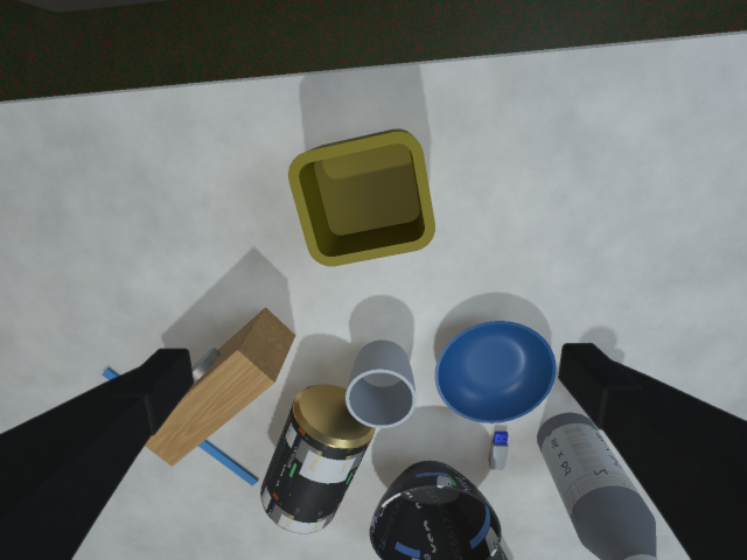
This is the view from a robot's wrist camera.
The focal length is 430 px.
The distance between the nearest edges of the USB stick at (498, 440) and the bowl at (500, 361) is 2.9 cm.
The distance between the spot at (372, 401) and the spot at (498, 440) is 13.2 cm.
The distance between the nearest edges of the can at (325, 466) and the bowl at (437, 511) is 3.0 cm.
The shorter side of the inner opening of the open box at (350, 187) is 6.3 cm.
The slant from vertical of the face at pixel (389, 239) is 0 deg.
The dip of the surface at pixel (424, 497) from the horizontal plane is 0 deg.
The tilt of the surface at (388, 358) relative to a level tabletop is 87 deg.
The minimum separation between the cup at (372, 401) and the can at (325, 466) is 0.8 cm.
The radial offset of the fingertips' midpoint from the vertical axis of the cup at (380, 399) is 15.1 cm.
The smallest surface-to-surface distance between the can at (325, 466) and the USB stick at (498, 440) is 11.8 cm.
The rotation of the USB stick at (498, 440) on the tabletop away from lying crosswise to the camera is 89 deg.
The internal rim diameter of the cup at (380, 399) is 5.0 cm.
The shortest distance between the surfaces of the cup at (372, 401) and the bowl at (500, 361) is 1.8 cm.
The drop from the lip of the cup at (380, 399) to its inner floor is 4.8 cm.
